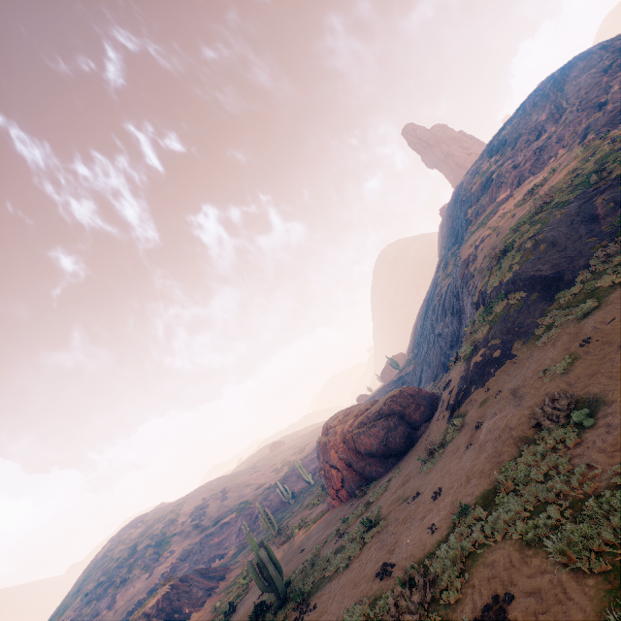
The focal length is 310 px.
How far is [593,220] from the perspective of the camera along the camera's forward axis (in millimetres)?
16453

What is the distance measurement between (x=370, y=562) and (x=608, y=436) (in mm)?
8010

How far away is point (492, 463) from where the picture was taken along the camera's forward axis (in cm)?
979

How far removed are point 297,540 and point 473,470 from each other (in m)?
17.3

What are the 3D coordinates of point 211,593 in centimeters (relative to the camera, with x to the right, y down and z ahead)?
(-905, 2573, 2825)

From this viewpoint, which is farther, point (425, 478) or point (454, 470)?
point (425, 478)

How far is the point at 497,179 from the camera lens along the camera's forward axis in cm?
4325

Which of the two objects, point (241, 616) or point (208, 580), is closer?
point (241, 616)

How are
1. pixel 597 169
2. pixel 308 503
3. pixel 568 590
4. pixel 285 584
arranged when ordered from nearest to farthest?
pixel 568 590 < pixel 285 584 < pixel 597 169 < pixel 308 503

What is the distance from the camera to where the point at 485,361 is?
1638 cm

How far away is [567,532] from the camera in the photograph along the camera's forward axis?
17.7 ft

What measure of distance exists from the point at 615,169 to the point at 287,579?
2855 centimetres

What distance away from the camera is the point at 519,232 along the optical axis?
829 inches

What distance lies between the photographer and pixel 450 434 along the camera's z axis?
600 inches

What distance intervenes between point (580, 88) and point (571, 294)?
43.2 meters

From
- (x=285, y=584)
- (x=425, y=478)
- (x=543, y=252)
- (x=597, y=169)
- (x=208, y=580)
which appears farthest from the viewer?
(x=208, y=580)

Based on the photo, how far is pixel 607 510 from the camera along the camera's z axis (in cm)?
520

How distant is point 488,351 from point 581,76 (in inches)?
1883

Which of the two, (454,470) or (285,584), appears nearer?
(454,470)

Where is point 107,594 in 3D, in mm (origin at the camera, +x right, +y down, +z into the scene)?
(-34494, 48160, 52688)

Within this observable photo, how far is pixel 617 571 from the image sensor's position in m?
4.33

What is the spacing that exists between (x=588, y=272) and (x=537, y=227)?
6189 millimetres

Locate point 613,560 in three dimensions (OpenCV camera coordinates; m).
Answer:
(4.41, 3.63, 4.51)
